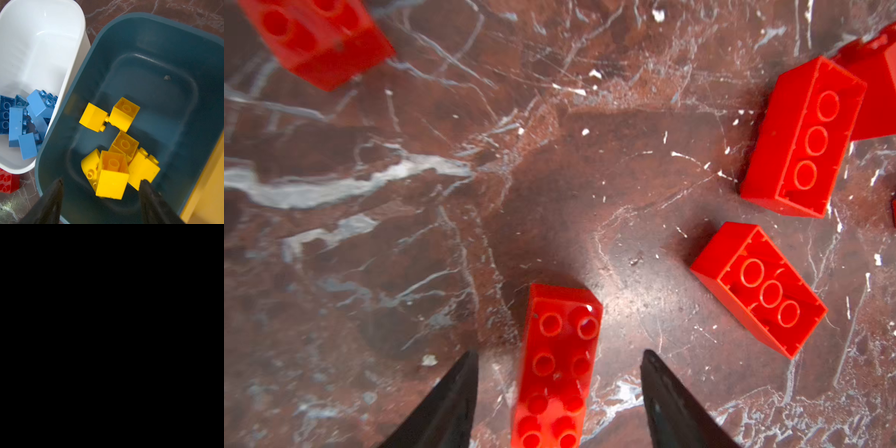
L/R offset to the white tub at pixel 33,38 from the tips?
About 13.1 cm to the left.
Sideways distance, fingertips to the teal tub at pixel 215,58?
Roughly 12.6 cm to the right.
Give the straight-line distance between the blues at pixel 16,120 and the tool tip.
I estimate 18.4 cm.
Must the jaws be moved left so they line up with the yellow brick at pixel 112,174? (yes/no)
no
